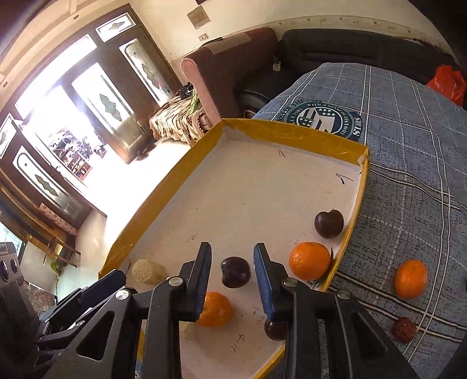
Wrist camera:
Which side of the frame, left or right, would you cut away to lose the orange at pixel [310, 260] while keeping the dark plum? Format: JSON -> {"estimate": "right"}
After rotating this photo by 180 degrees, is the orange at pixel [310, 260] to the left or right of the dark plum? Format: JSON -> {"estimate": "left"}
